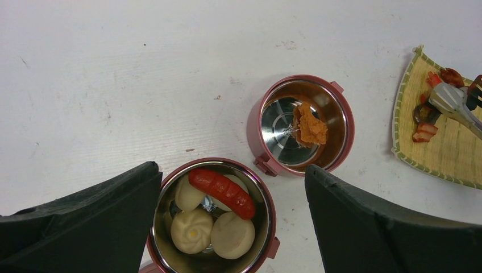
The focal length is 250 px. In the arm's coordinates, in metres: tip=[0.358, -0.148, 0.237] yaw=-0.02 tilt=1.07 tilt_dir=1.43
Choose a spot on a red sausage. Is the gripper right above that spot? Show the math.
Red sausage: pixel (208, 181)
Going straight down, the gripper lands at: (210, 174)
Gap right in the picture ~ -0.002 m
Gap up in the picture ~ -0.008 m
Picture right, in the arm's axes = (cos(yaw), sin(yaw)) = (cos(-0.02), sin(-0.02)) = (1.000, -0.020)
Picture up, in the arm's axes = (-sin(yaw), cos(yaw)) = (0.020, 1.000)
Move = gap right * picture right + gap up * picture up = -0.002 * (1.000, -0.020) + (-0.008) * (0.020, 1.000) = (-0.002, -0.008) m
Target = tip + move = (0.358, -0.148) + (-0.002, -0.008) = (0.356, -0.156) m
Distance to move = sqrt((-0.002)**2 + (-0.008)**2) = 0.008 m
Lined up (within 0.02 m)? 0.008 < 0.02, so yes
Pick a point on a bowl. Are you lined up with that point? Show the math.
Bowl: pixel (271, 109)
Going straight down, the gripper lands at: (210, 174)
Gap right in the picture ~ 0.102 m
Gap up in the picture ~ 0.107 m
Picture right, in the arm's axes = (cos(yaw), sin(yaw)) = (cos(-0.02), sin(-0.02)) = (1.000, -0.020)
Picture up, in the arm's axes = (-sin(yaw), cos(yaw)) = (0.020, 1.000)
Move = gap right * picture right + gap up * picture up = 0.102 * (1.000, -0.020) + 0.107 * (0.020, 1.000) = (0.104, 0.105) m
Target = tip + move = (0.358, -0.148) + (0.104, 0.105) = (0.462, -0.043) m
Distance to move = sqrt(0.104**2 + 0.105**2) = 0.148 m
Lined up (within 0.02 m)? 0.148 >= 0.02, so no
